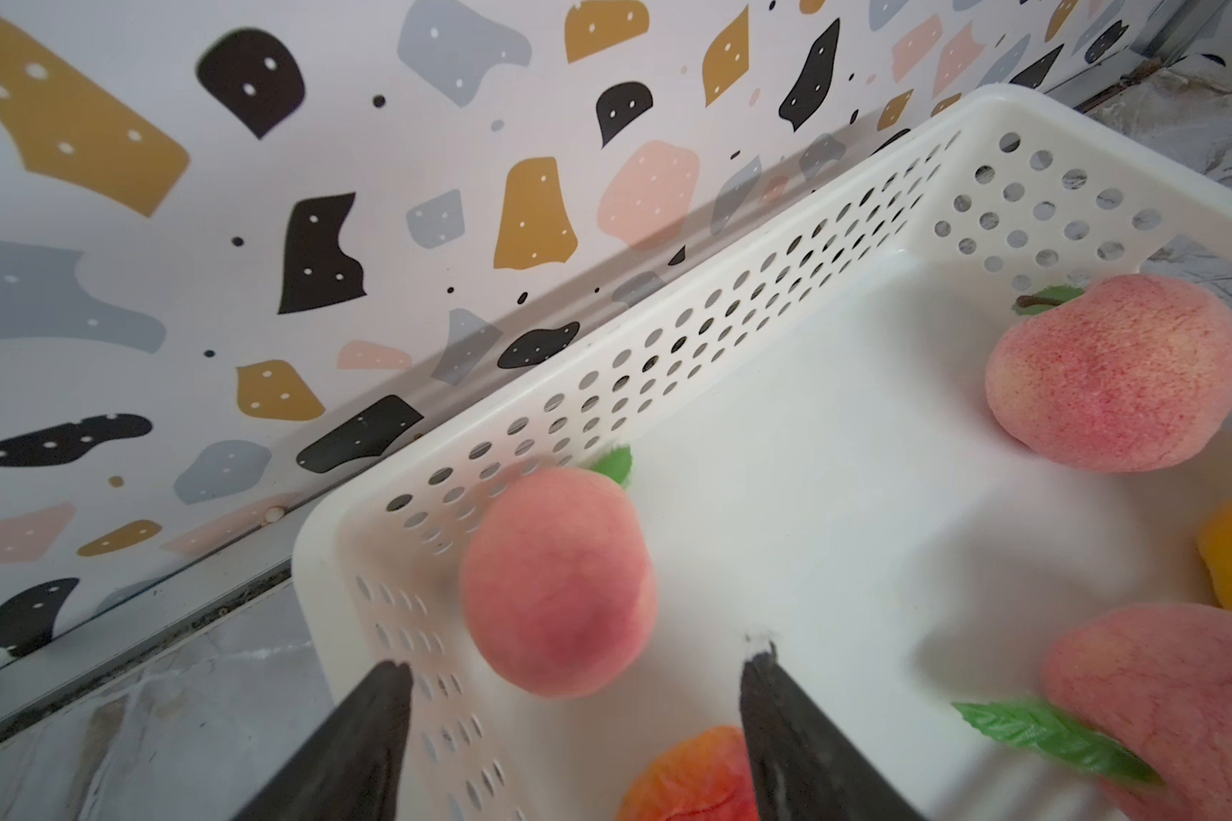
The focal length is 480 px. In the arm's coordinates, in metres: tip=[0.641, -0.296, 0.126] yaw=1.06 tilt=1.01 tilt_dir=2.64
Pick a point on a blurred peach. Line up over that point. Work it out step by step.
Blurred peach: at (560, 579)
Going straight down, the gripper lands at: (581, 693)
Offset right in the picture ≈ -0.006 m
Offset up in the picture ≈ 0.027 m
Picture right, in the arm's axes = (cos(yaw), sin(yaw)) = (cos(1.06), sin(1.06)) = (0.489, 0.872)
Picture up, in the arm's axes = (-sin(yaw), cos(yaw)) = (-0.872, 0.489)
Move = offset right × picture right + offset up × picture up = -0.006 × (0.489, 0.872) + 0.027 × (-0.872, 0.489) = (-0.026, 0.008) m
New position = tip + move = (0.641, -0.296) + (-0.026, 0.008) = (0.615, -0.288) m
Distance to move = √((-0.026)² + 0.008²) = 0.027 m
Lined up already (within 0.02 m)? 0.027 ≥ 0.02, so no
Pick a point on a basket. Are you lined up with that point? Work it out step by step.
Basket: at (717, 311)
Going straight down, the gripper lands at: (581, 693)
Offset right in the picture ≈ 0.056 m
Offset up in the picture ≈ 0.125 m
Picture right, in the arm's axes = (cos(yaw), sin(yaw)) = (cos(1.06), sin(1.06)) = (0.489, 0.872)
Picture up, in the arm's axes = (-sin(yaw), cos(yaw)) = (-0.872, 0.489)
Move = offset right × picture right + offset up × picture up = 0.056 × (0.489, 0.872) + 0.125 × (-0.872, 0.489) = (-0.082, 0.110) m
New position = tip + move = (0.641, -0.296) + (-0.082, 0.110) = (0.559, -0.186) m
Distance to move = √((-0.082)² + 0.110²) = 0.137 m
Lined up (within 0.02 m)? 0.137 ≥ 0.02, so no
